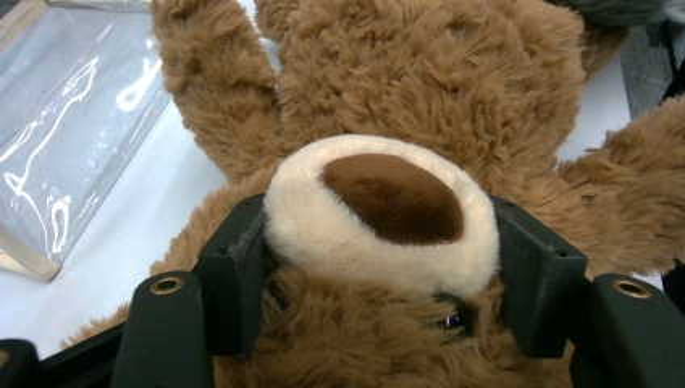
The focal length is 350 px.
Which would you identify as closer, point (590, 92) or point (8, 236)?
point (8, 236)

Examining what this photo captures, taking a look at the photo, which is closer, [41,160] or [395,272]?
[395,272]

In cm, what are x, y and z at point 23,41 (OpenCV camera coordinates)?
(-29.1, -14.0, 31.8)

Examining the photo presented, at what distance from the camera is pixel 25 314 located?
0.633ft

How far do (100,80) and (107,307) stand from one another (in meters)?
0.192

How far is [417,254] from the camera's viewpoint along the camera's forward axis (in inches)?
3.21

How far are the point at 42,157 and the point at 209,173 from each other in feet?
0.430

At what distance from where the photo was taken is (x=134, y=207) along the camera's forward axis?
0.220m

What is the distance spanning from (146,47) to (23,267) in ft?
0.642

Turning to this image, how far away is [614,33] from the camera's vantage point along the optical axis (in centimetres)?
21.5

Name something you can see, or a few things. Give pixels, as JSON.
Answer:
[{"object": "cream muzzle", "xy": [380, 215]}]

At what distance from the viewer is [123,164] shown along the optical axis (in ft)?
0.779

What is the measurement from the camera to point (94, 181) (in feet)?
0.765

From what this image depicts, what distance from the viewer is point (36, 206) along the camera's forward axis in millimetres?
228

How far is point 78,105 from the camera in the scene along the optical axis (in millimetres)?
270

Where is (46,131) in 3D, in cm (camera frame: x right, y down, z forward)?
(-22.2, -4.7, 26.1)

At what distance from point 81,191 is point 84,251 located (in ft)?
0.151

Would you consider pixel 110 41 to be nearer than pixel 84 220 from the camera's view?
No
